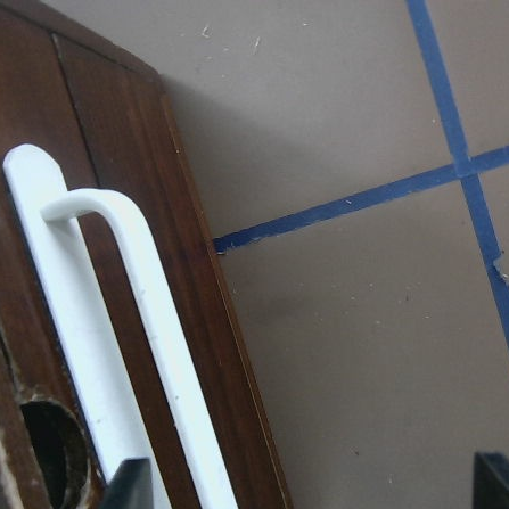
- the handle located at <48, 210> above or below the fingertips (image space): above
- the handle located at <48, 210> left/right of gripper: left
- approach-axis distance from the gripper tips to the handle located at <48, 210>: 2.2 cm
